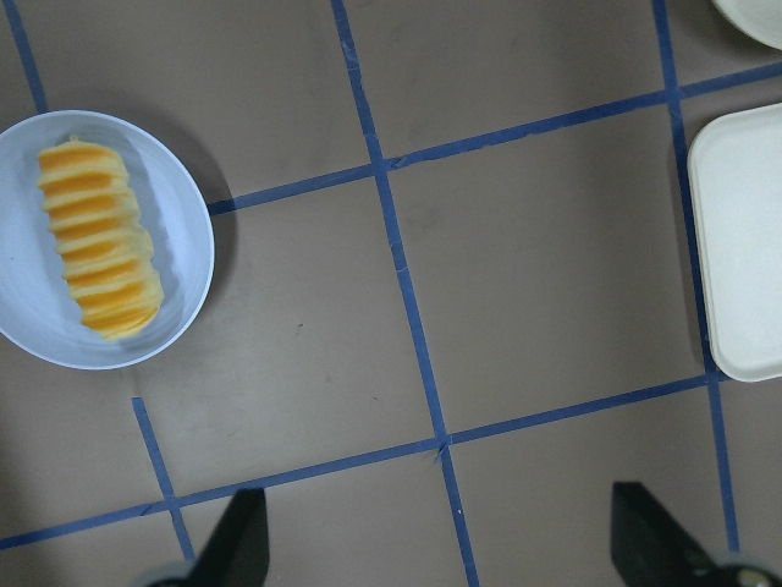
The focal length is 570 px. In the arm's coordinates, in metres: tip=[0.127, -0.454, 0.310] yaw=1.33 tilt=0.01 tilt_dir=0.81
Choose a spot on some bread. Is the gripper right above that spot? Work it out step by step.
Bread: at (99, 239)
Spot straight below the gripper: (406, 318)
Error right in the picture ~ -0.228 m
Error up in the picture ~ 0.073 m
Picture right, in the arm's axes = (cos(yaw), sin(yaw)) = (cos(1.33), sin(1.33)) = (0.238, 0.971)
Picture up, in the arm's axes = (-sin(yaw), cos(yaw)) = (-0.971, 0.238)
Move = error right * picture right + error up * picture up = -0.228 * (0.238, 0.971) + 0.073 * (-0.971, 0.238) = (-0.125, -0.204) m
New position = tip + move = (0.127, -0.454) + (-0.125, -0.204) = (0.002, -0.658) m
Distance to move = sqrt((-0.125)**2 + (-0.204)**2) = 0.239 m
Lined up (within 0.02 m)? 0.239 >= 0.02, so no
